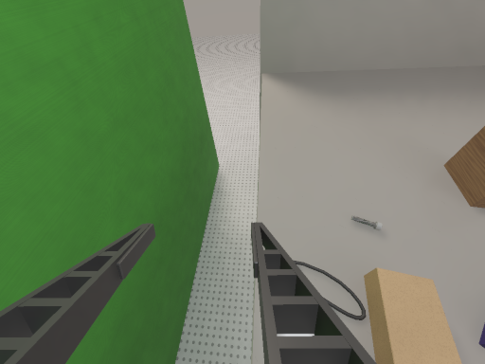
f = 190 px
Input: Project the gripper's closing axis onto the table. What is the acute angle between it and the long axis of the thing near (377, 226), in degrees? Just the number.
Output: 26
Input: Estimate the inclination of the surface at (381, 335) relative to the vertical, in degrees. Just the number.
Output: 0
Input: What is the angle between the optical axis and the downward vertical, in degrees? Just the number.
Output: 40
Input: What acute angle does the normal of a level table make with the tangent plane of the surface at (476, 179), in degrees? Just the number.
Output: 0
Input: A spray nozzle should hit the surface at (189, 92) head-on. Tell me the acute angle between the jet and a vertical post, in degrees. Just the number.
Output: 90
